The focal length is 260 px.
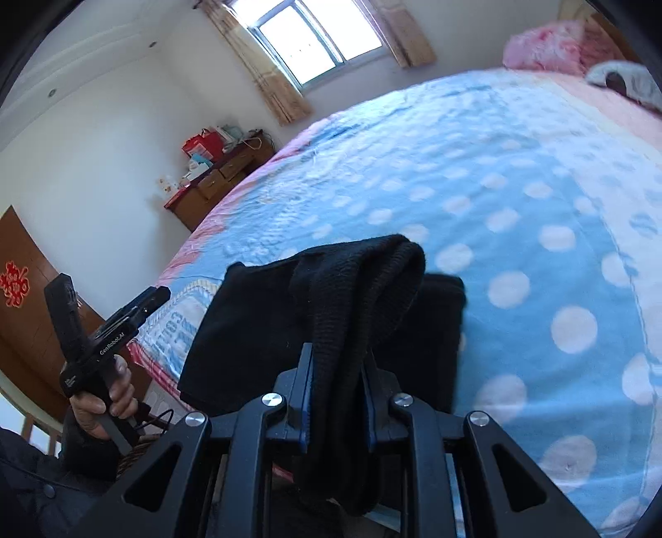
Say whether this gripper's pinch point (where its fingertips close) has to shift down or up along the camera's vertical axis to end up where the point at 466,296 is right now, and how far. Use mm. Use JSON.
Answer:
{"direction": "up", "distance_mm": 28}

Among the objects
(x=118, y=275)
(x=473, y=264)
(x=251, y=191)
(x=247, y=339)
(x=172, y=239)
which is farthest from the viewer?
(x=172, y=239)

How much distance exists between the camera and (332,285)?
10.4 centimetres

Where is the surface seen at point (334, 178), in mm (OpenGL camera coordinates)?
(1, 208, -468)

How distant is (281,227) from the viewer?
0.426 metres

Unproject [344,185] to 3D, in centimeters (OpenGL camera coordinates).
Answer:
(1.8, 17.0, -41.4)

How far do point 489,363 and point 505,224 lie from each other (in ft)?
0.409

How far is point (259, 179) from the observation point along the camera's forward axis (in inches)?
30.57

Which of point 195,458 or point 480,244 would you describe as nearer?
point 195,458

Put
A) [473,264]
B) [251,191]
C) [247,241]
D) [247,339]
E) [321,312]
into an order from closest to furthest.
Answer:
[321,312] → [473,264] → [247,339] → [247,241] → [251,191]

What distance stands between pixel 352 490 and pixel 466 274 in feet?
0.530

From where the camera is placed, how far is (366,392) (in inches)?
3.22

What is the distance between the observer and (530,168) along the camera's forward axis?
0.200 meters

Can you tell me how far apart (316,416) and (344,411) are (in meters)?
0.010

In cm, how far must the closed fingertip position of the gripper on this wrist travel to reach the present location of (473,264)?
12.8

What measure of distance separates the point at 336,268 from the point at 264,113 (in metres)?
2.853

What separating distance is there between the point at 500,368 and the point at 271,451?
0.127m

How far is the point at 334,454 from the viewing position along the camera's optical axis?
0.280 feet

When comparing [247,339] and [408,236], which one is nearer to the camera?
[247,339]

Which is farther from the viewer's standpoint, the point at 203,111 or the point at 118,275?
the point at 203,111

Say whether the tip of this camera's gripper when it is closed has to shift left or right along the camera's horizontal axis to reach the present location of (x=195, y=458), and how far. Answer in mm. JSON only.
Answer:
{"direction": "left", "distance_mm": 38}

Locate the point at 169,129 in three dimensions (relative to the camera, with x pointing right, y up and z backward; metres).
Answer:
(-1.778, 1.675, -1.928)

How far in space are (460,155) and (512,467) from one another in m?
0.363

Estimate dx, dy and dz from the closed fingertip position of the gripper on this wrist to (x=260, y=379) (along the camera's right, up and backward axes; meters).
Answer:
(-0.058, -0.037, -0.053)

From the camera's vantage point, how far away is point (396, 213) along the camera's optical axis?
0.273 meters

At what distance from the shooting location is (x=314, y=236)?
338mm

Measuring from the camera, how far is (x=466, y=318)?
0.497ft
